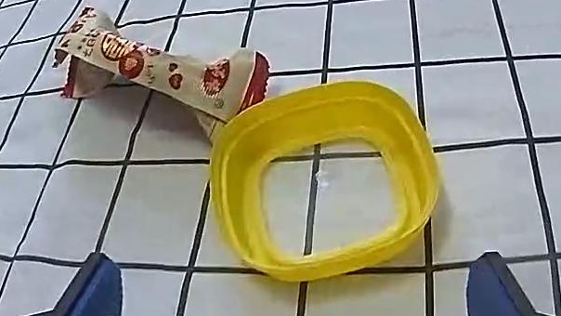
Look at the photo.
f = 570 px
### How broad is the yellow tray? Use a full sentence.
A grasp on the yellow tray requires a jaw opening of about 7.3 cm.

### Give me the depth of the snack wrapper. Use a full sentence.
The distance from the camera to the snack wrapper is 20.1 cm.

